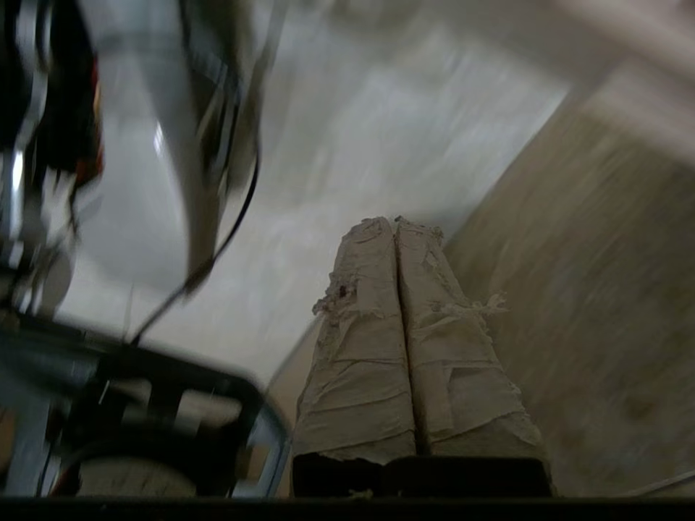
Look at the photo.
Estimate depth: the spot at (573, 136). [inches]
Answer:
25.6 in
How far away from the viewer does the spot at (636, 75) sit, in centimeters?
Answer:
22.9 cm
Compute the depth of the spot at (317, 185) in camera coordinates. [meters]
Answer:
0.846 m
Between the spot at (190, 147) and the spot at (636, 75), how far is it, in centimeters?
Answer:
45.1 cm
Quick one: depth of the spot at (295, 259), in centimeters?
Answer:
97.1 cm
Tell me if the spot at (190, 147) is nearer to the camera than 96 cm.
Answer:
yes
